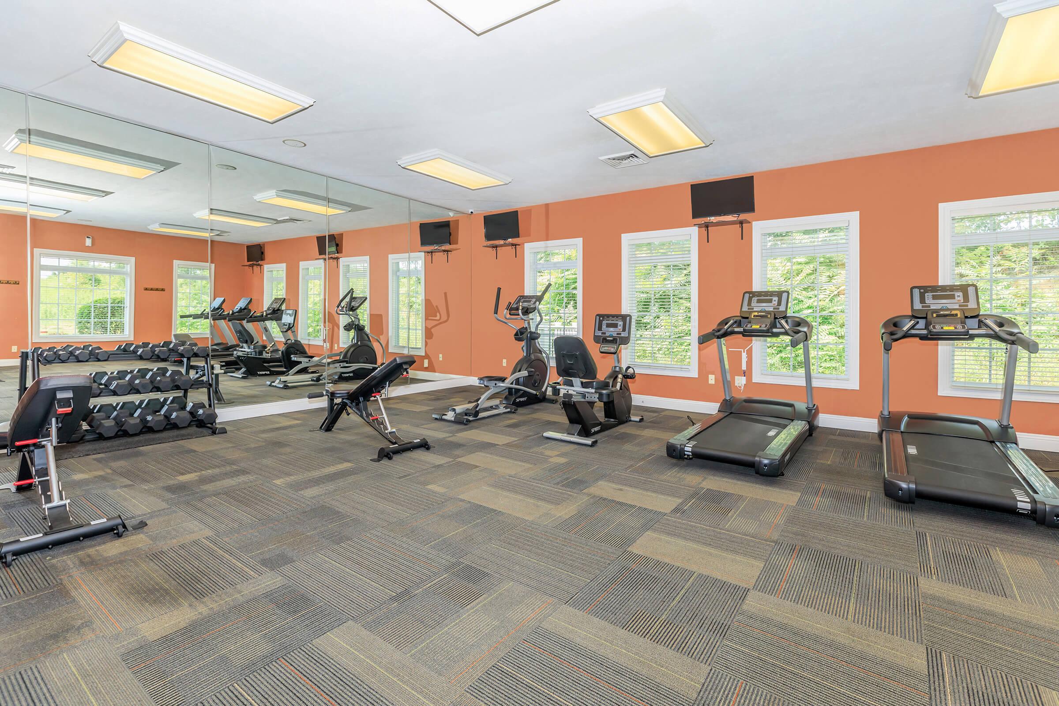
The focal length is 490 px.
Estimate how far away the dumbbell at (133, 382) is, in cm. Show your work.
Endpoints: (111, 387), (152, 384)
Real span: about 37.4 cm
Apparent span = sqrt((152 - 111)^2 + (387 - 384)^2) = 41 px
Distance from the camera = focal length * real span / apparent span = 490 * 37.4 / 41 = 447.0 cm
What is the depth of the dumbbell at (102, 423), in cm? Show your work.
Endpoints: (102, 404), (102, 438)
Real span: about 29.5 cm
Apparent span = 438 - 404 = 34 px
Distance from the camera = focal length * real span / apparent span = 490 * 29.5 / 34 = 425.1 cm
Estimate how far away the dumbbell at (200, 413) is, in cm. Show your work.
Endpoints: (191, 402), (214, 423)
Real span: about 30.1 cm
Apparent span = sqrt((214 - 191)^2 + (423 - 402)^2) = 31 px
Distance from the camera = focal length * real span / apparent span = 490 * 30.1 / 31 = 475.8 cm
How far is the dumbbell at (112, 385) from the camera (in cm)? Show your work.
Endpoints: (92, 377), (130, 376)
Real span: about 33.4 cm
Apparent span = sqrt((130 - 92)^2 + (377 - 376)^2) = 38 px
Distance from the camera = focal length * real span / apparent span = 490 * 33.4 / 38 = 430.7 cm
